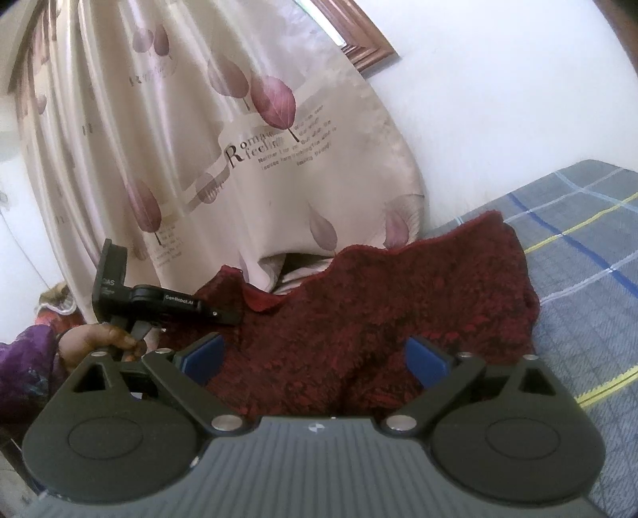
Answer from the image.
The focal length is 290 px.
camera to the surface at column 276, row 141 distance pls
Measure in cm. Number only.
51.9

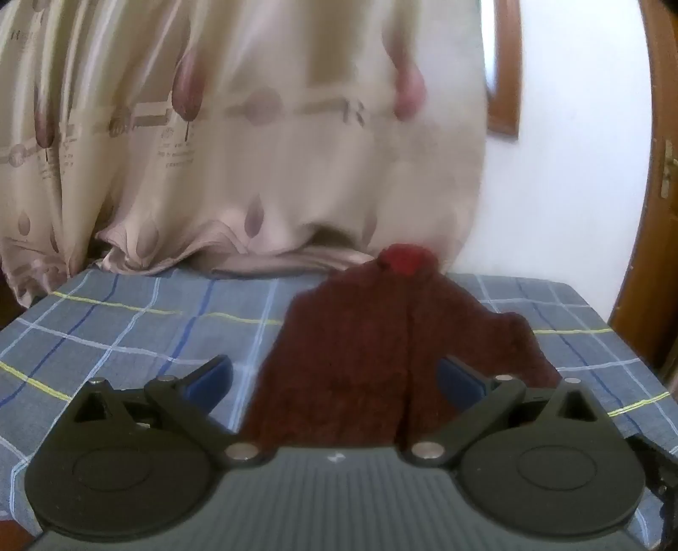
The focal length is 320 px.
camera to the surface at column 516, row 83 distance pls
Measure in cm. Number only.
49.9

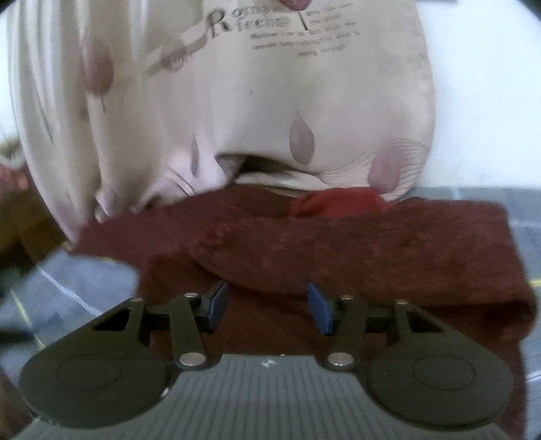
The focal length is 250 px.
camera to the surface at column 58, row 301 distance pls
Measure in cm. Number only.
32.8

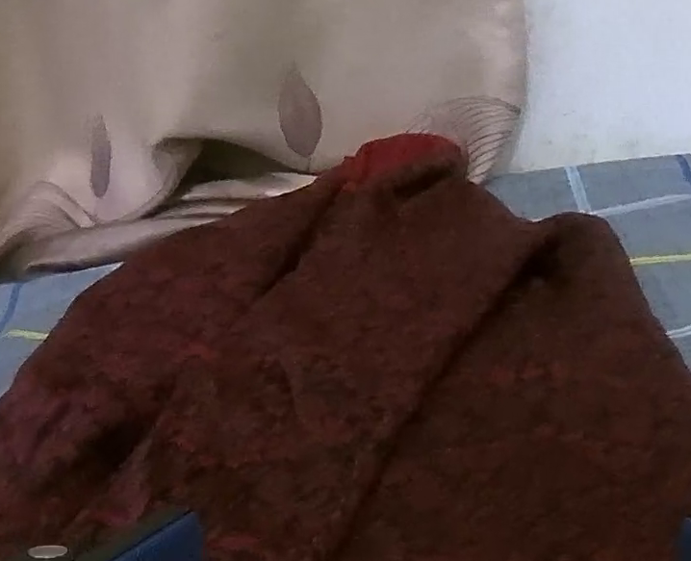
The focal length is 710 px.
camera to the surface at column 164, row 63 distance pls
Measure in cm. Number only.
62.0

